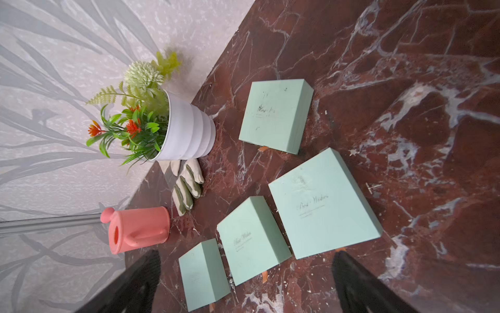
- Which horizontal side of the marble near <398, 64> does the robot's hand occupy in the photo?
- Left
- For the box near <278, 103> to end up at the marble near <398, 64>, does it shift right or left?
- Right
